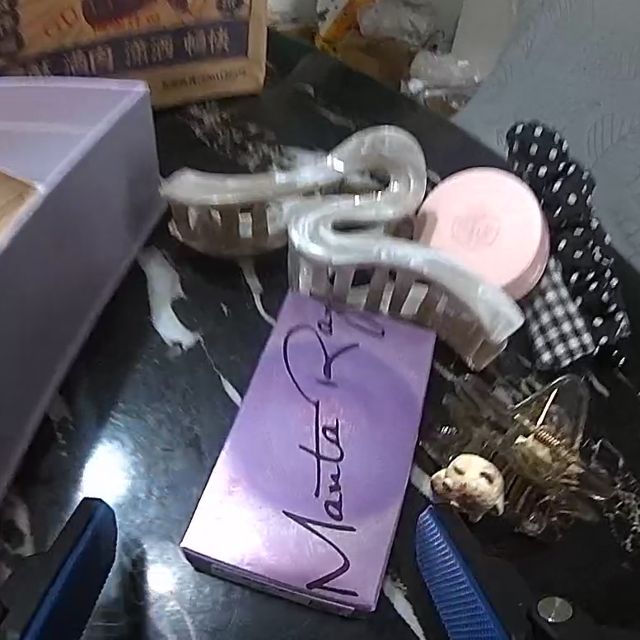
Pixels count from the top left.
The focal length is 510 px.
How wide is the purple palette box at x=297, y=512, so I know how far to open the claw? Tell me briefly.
To grasp the purple palette box at x=297, y=512, the gripper must open about 1.9 inches.

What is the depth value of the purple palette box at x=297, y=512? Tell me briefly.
The distance between the lens and the purple palette box at x=297, y=512 is 4.8 inches.

